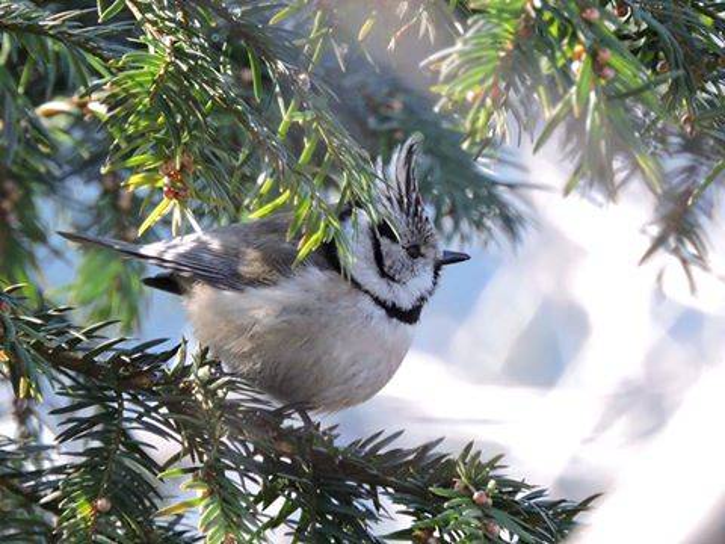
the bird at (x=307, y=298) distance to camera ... 48.7 centimetres.
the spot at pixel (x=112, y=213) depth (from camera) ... 50.0 centimetres.
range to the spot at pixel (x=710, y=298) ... 59.9 centimetres.
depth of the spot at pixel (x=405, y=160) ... 46.1 centimetres.
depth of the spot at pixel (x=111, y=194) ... 49.8 centimetres.
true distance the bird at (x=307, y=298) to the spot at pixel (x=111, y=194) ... 6.2 centimetres.
